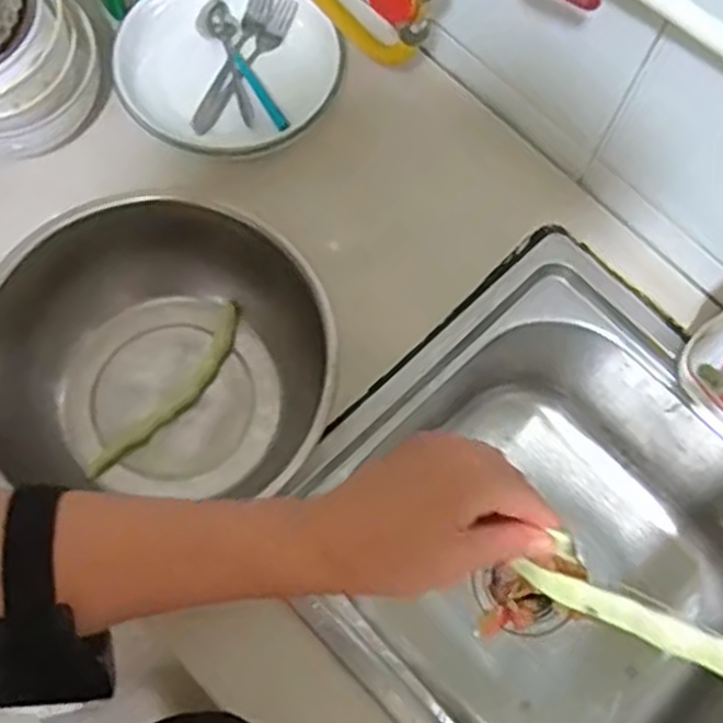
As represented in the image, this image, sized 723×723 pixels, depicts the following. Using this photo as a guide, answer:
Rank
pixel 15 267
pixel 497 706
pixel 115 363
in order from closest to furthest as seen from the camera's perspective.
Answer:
1. pixel 15 267
2. pixel 115 363
3. pixel 497 706

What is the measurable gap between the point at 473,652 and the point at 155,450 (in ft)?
1.23

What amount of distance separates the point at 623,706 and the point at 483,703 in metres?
0.13

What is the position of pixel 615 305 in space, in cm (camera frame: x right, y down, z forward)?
(22.9, -5.1, 77.5)

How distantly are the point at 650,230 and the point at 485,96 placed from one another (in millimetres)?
216

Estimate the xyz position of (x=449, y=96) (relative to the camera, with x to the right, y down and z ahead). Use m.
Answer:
(0.091, -0.274, 0.885)

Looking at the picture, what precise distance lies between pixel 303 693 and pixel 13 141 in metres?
0.52

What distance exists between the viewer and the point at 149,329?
2.400ft

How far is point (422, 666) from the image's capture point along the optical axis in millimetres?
826

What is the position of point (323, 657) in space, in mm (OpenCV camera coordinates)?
(-30, 231, 665)

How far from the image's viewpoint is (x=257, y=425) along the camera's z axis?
2.337ft

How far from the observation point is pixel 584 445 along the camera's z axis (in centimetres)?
89.5

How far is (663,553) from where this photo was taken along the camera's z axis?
90.0 cm

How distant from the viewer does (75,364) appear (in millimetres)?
714

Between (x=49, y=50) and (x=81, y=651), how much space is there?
499 millimetres

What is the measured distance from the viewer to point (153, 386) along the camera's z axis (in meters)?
0.73

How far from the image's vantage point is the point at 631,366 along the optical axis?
0.78 meters

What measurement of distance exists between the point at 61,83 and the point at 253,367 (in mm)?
290

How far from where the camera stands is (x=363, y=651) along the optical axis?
2.179 feet

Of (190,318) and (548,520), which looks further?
(190,318)

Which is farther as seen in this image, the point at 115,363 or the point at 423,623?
the point at 423,623

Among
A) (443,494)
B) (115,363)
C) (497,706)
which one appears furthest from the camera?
(497,706)

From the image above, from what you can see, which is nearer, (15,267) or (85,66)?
(15,267)
